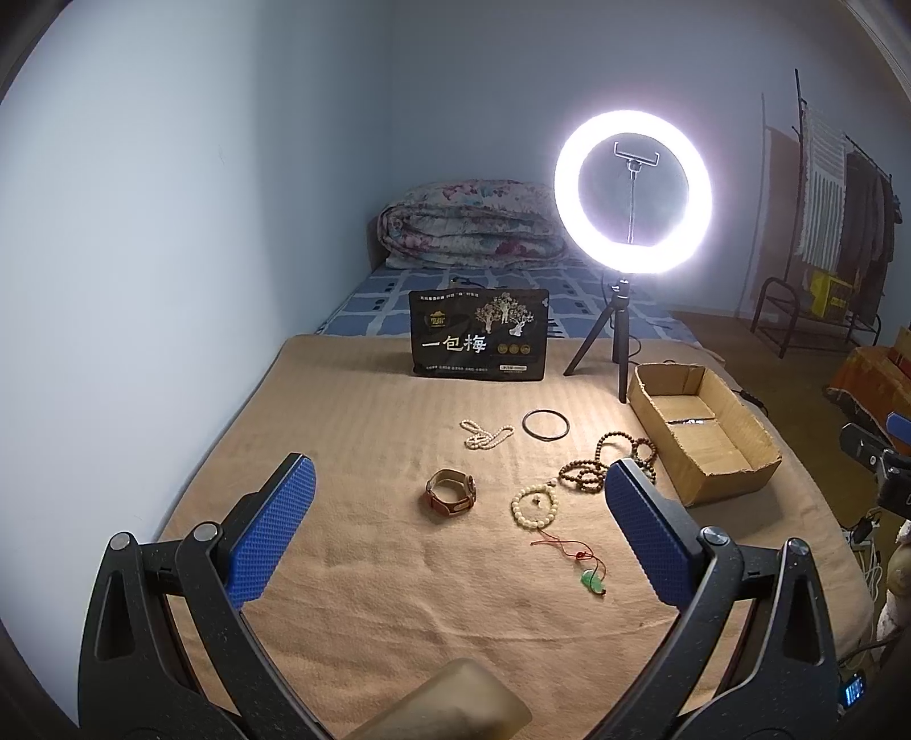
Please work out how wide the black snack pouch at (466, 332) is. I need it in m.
About 0.163 m.
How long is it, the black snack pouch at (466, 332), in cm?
About 24.1 cm.
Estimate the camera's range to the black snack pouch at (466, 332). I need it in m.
About 0.618 m.
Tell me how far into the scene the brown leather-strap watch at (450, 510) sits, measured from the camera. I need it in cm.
About 38.6 cm.
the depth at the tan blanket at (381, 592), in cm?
About 29.6 cm.
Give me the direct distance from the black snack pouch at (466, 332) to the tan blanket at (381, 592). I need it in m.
About 0.441 m.
